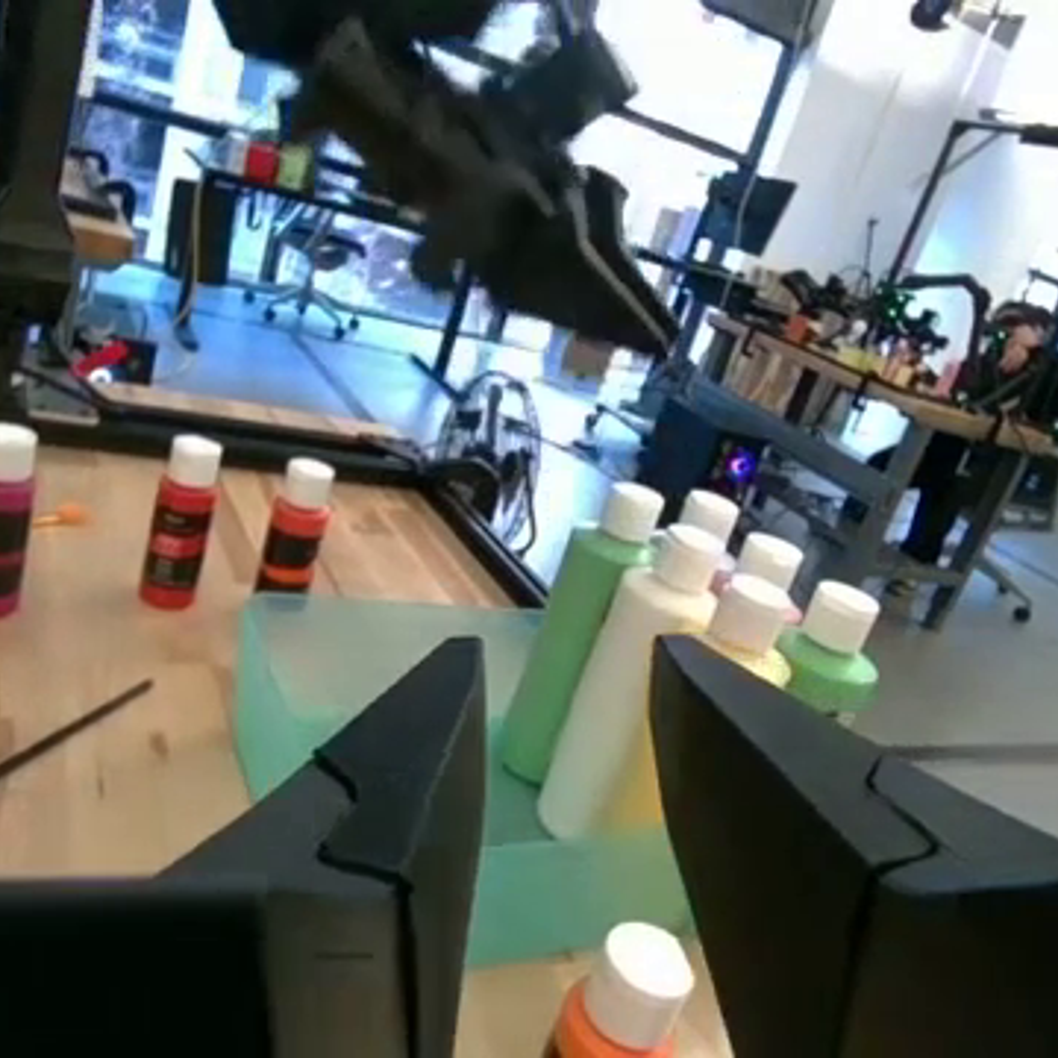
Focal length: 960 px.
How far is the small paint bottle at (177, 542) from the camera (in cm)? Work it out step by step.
Physical size ≈ 10.4 cm
Edge pixels: (164, 608), (199, 435)
Apparent size = √((199 - 164)² + (608 - 435)²) = 177 px
Distance from the camera = focal length × physical size / apparent size = 960 × 10.4 / 177 = 56.4 cm
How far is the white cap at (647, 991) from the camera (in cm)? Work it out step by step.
Physical size ≈ 2.6 cm
Edge pixels: (594, 966), (681, 1007)
Apparent size = √((681 - 594)² + (1007 - 966)²) = 96 px
Distance from the camera = focal length × physical size / apparent size = 960 × 2.6 / 96 = 26.0 cm
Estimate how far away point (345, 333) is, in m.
4.980
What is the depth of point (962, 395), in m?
3.382
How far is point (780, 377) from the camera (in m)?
3.586
